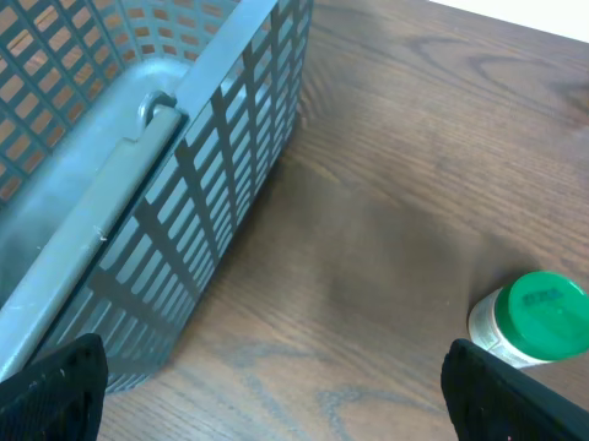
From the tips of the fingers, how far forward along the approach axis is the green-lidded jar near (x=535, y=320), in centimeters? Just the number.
16.4
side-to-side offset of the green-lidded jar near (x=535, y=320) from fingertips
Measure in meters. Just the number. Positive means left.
-0.197
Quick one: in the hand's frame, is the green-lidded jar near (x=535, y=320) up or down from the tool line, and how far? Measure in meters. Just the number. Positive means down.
0.126
